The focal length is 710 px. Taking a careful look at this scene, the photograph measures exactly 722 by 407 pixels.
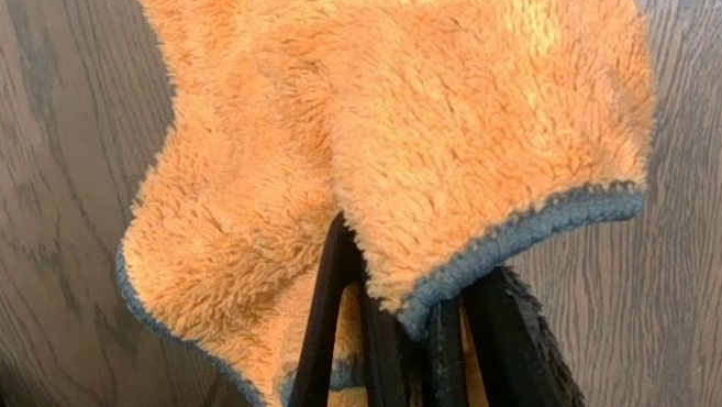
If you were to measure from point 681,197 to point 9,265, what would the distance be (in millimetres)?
457

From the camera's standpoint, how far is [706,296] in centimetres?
47.1

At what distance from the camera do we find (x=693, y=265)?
0.463 m

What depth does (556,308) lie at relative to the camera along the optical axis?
482mm

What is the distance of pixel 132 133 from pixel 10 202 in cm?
10.4

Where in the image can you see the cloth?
(399, 56)

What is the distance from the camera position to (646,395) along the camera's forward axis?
0.501 meters

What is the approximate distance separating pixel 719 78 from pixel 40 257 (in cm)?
45.6

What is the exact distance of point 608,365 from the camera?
49.4 centimetres

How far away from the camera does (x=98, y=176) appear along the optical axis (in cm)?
47.0

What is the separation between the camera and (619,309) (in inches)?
18.81

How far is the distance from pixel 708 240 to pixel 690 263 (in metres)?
0.018

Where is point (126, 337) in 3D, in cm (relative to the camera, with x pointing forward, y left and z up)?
(51.3, 17.3, -9.9)

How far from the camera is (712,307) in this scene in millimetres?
473

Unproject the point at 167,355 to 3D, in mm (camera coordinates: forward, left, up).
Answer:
(518, 144, -114)
